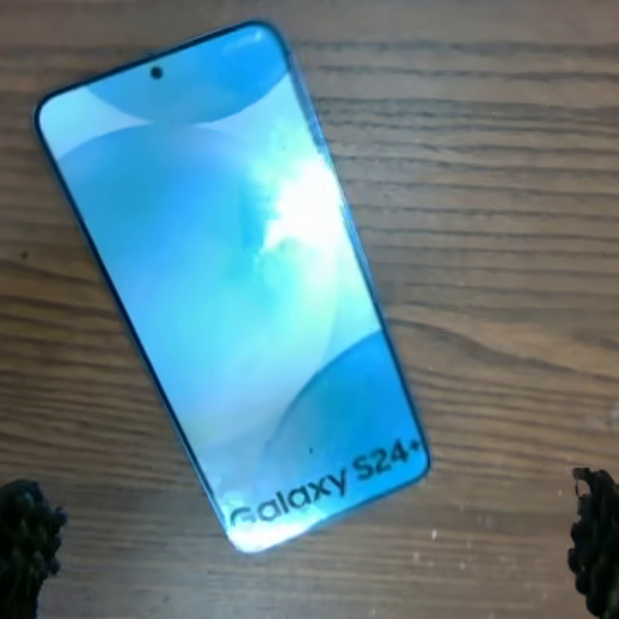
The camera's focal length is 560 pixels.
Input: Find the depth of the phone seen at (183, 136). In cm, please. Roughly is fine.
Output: ~16 centimetres
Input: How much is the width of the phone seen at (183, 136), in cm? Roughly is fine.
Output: ~8 centimetres
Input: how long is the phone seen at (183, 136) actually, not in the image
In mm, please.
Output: ~154 millimetres
